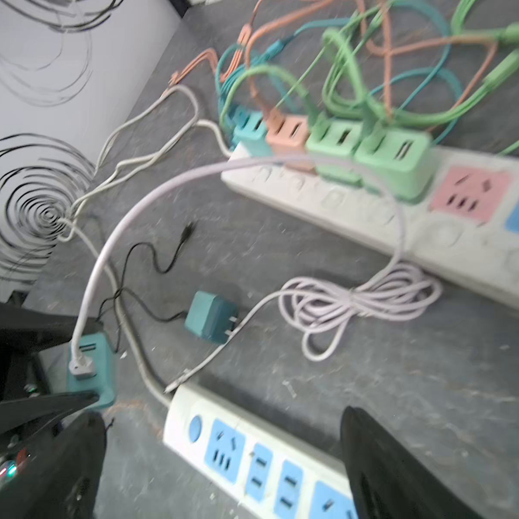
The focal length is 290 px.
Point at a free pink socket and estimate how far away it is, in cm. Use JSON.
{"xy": [469, 195], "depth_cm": 19.3}
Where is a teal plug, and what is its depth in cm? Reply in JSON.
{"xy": [212, 314], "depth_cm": 28.8}
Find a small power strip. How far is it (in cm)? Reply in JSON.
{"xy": [287, 482], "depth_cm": 20.1}
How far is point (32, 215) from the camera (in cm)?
64.7
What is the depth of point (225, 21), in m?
0.520
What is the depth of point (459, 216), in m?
0.192
